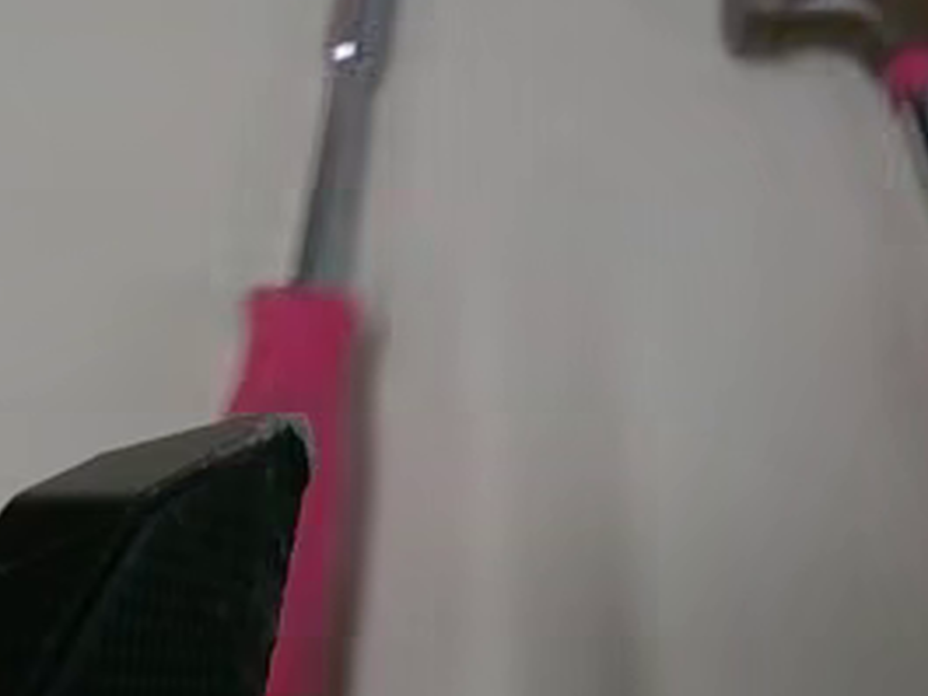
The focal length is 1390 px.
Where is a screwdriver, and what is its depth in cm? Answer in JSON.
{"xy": [295, 372], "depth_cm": 21.7}
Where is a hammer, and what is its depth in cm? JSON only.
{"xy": [880, 8], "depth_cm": 27.7}
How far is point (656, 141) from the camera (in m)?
0.263
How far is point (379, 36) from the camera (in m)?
0.264
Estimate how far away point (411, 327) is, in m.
0.233
